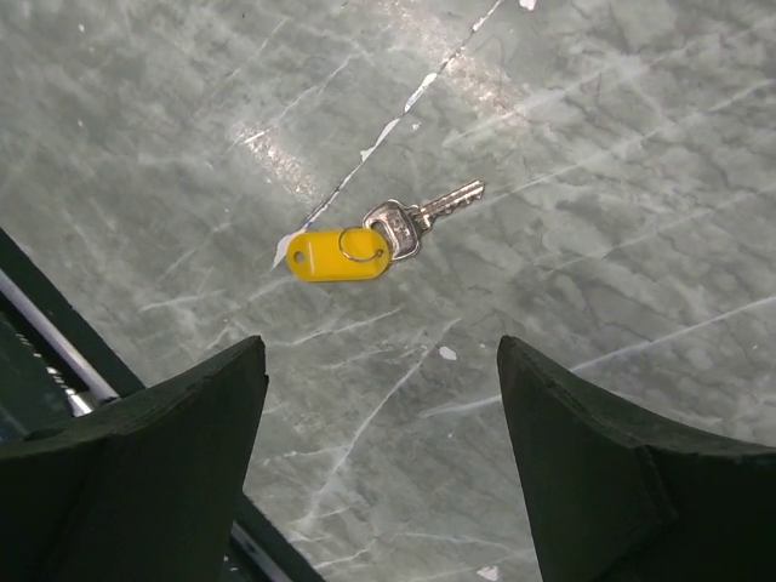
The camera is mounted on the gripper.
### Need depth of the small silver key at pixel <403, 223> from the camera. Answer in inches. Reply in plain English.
Measured from the camera, the small silver key at pixel <403, 223> is 8.0 inches away.

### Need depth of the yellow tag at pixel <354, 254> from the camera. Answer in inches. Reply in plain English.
Measured from the camera, the yellow tag at pixel <354, 254> is 8.1 inches away.

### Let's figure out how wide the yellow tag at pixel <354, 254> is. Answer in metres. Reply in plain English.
The real-world width of the yellow tag at pixel <354, 254> is close to 0.021 metres.

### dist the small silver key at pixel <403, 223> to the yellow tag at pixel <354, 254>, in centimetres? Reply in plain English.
The estimated distance from the yellow tag at pixel <354, 254> to the small silver key at pixel <403, 223> is 2.4 centimetres.

